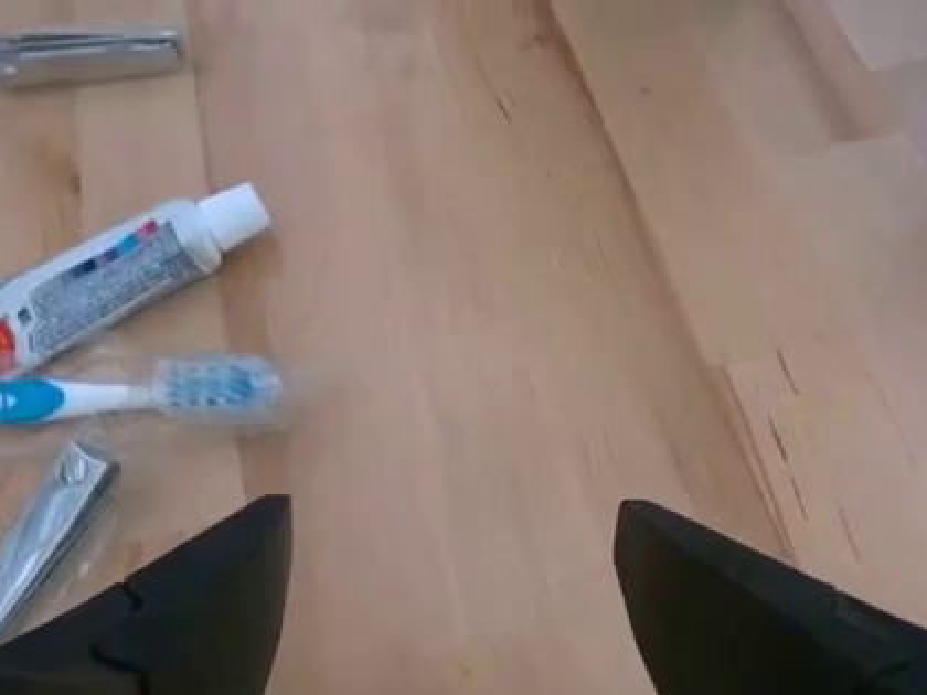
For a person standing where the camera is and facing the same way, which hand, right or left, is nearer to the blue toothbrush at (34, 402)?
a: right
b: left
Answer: b
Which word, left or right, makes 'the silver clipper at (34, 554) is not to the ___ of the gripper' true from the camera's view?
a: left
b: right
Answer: b
